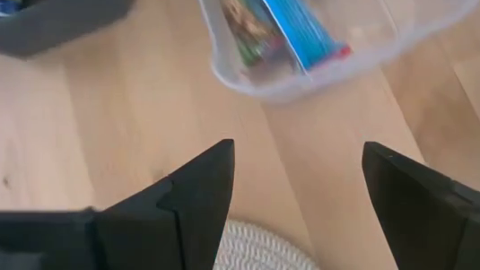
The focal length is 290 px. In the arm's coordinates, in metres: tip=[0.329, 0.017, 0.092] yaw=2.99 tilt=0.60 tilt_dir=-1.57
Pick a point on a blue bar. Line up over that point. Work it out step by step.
Blue bar: at (284, 4)
Going straight down, the gripper lands at: (299, 167)
Offset right in the picture ~ -0.008 m
Offset up in the picture ~ 0.109 m
Picture right, in the arm's axes = (cos(yaw), sin(yaw)) = (cos(2.99), sin(2.99)) = (-0.989, 0.151)
Picture up, in the arm's axes = (-sin(yaw), cos(yaw)) = (-0.151, -0.989)
Move = offset right * picture right + offset up * picture up = -0.008 * (-0.989, 0.151) + 0.109 * (-0.151, -0.989) = (-0.009, -0.109) m
Goal = tip + move = (0.329, 0.017) + (-0.009, -0.109) = (0.320, -0.092) m
Distance to move = sqrt((-0.009)**2 + (-0.109)**2) = 0.109 m
Already lined up (within 0.02 m)? 0.109 >= 0.02, so no
